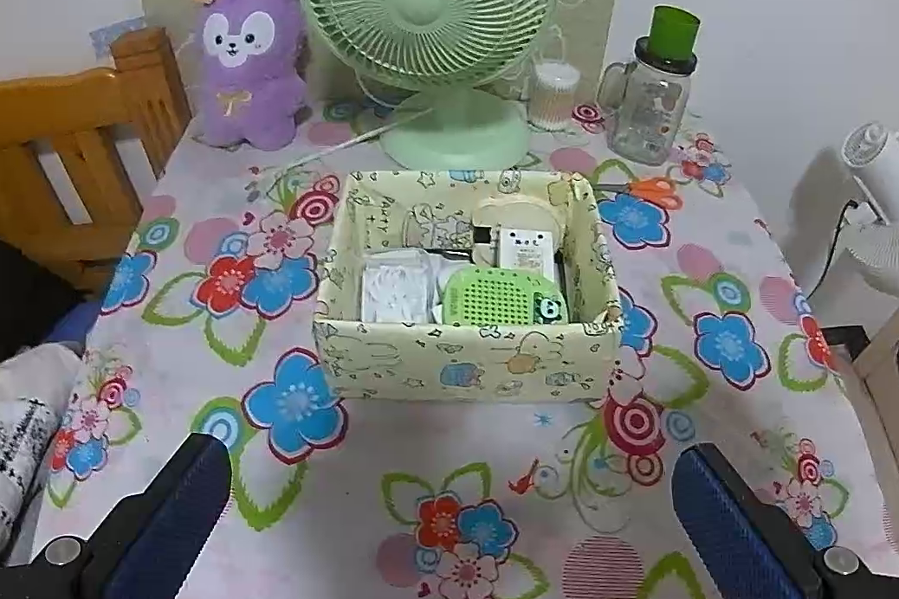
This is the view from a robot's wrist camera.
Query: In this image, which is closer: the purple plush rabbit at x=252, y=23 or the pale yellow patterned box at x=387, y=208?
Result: the pale yellow patterned box
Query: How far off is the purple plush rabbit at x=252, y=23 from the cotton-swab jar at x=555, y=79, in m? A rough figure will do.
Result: 0.35m
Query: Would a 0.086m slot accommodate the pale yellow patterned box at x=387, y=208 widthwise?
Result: no
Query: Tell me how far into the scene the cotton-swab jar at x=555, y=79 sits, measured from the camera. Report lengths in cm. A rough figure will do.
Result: 59cm
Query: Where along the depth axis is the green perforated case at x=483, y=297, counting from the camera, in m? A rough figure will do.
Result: 0.38m
